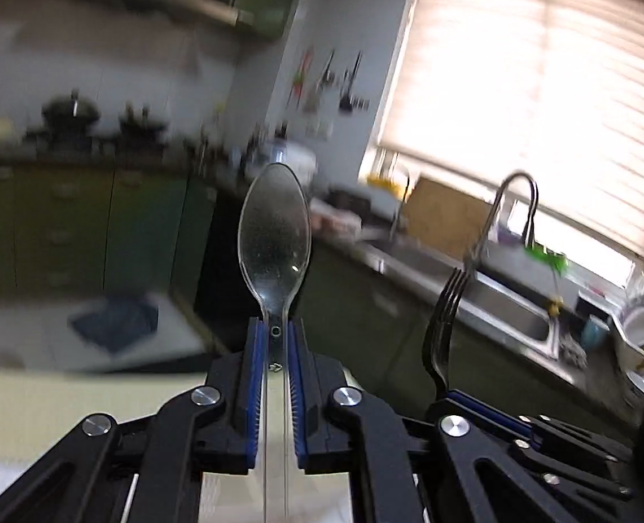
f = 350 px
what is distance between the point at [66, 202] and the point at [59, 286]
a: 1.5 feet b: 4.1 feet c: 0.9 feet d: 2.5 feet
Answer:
a
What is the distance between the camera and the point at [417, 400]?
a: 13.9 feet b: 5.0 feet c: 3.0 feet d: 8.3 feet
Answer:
c
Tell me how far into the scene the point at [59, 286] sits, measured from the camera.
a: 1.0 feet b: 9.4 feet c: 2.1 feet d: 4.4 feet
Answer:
d
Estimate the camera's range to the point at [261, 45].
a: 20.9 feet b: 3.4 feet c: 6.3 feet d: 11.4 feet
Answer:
c
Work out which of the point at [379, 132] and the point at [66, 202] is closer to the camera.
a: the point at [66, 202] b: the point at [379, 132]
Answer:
a
